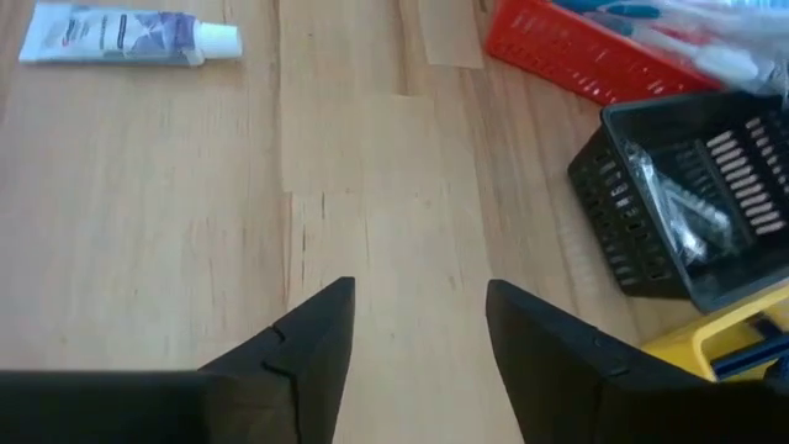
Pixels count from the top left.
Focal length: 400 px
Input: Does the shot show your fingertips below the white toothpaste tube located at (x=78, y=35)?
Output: Yes
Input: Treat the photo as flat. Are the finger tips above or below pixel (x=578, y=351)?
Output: Above
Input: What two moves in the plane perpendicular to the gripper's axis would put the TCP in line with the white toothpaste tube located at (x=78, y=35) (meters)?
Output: Left: 0.163 meters / up: 0.074 meters
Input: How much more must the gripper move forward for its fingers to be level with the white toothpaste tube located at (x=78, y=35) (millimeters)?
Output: ~118 millimeters
